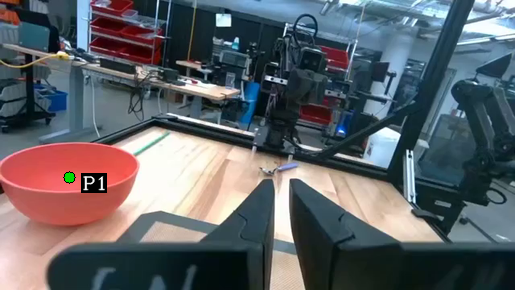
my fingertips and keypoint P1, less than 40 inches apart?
yes

